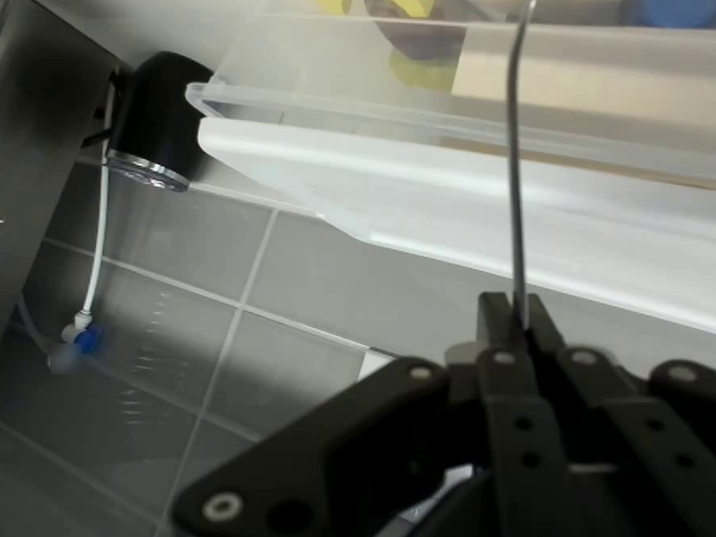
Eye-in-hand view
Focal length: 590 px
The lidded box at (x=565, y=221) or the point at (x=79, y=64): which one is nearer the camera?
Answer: the lidded box at (x=565, y=221)
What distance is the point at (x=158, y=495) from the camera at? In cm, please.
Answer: approx. 56.9 centimetres
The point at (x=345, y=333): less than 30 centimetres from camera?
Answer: no
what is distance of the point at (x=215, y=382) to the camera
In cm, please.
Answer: approx. 56.7 centimetres
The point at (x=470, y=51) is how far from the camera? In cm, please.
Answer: approx. 27.1 centimetres
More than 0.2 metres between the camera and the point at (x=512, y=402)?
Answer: no
